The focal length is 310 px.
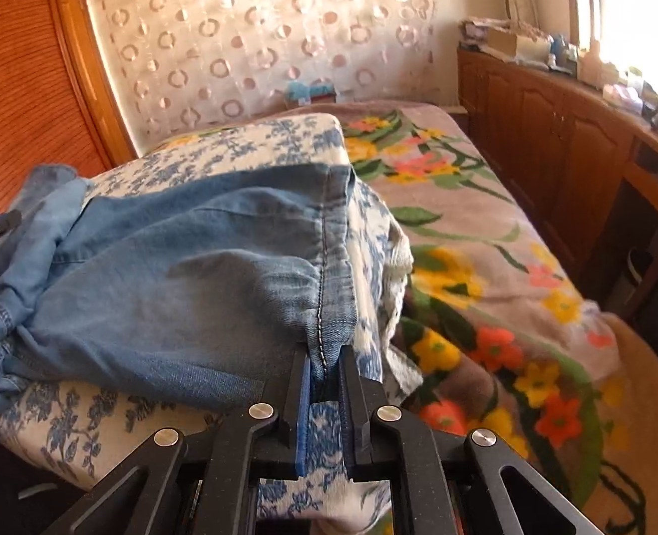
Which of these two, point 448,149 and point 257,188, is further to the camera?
point 448,149

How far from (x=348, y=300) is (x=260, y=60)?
2086 mm

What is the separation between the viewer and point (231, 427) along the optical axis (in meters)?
0.07

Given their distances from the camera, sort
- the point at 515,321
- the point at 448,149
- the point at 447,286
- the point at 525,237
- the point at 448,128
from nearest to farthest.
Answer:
the point at 515,321, the point at 447,286, the point at 525,237, the point at 448,149, the point at 448,128

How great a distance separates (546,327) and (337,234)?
40.5 centimetres

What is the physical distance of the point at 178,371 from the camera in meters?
0.13

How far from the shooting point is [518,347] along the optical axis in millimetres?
378

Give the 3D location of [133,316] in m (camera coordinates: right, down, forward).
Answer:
(-0.128, 0.032, 0.171)

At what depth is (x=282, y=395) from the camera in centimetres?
8.7

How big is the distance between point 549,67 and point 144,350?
5.595 ft

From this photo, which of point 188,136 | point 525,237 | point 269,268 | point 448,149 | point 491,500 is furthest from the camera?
point 188,136

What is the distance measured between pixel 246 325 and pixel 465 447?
0.380 feet

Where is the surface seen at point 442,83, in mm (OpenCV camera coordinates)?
(774, -1244, 1724)

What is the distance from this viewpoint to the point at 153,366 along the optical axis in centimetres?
12.8

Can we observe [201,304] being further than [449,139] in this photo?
No

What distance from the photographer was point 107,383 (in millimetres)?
130

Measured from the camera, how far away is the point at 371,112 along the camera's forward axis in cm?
119.8

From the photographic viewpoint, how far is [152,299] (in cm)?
17.9

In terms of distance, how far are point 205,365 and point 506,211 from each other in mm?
709

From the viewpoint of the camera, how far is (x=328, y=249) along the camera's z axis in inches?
7.17

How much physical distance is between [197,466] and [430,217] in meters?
0.65

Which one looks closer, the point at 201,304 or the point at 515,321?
the point at 201,304

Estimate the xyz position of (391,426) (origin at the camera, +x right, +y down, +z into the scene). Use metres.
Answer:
(0.016, 0.041, 0.071)
